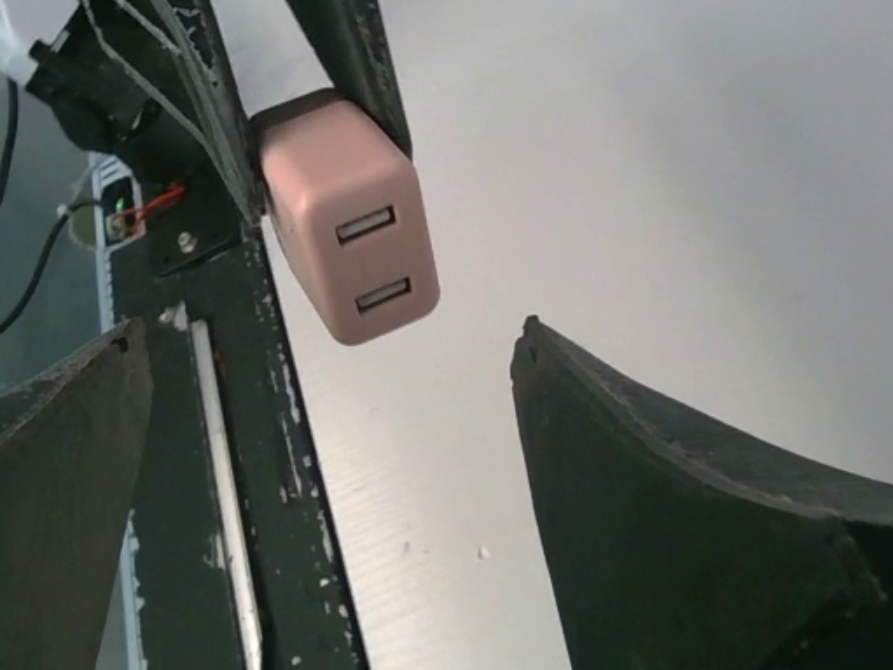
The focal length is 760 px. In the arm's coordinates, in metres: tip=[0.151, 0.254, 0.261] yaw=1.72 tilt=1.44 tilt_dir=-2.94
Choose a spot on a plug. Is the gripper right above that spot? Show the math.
Plug: at (348, 224)
Going straight down, the gripper lands at: (345, 347)
Error right in the image ~ 0.010 m
Error up in the image ~ 0.017 m
Image right, in the arm's axes = (cos(yaw), sin(yaw)) = (cos(1.72), sin(1.72)) = (-0.149, 0.989)
Image up, in the arm's axes = (-sin(yaw), cos(yaw)) = (-0.989, -0.149)
Move = error right * image right + error up * image up = 0.010 * (-0.149, 0.989) + 0.017 * (-0.989, -0.149) = (-0.018, 0.007) m
Target = tip + move = (0.151, 0.254) + (-0.018, 0.007) = (0.133, 0.261) m
Distance to move = sqrt((-0.018)**2 + 0.007**2) = 0.019 m
Lined up (within 0.02 m)? 0.019 < 0.02, so yes
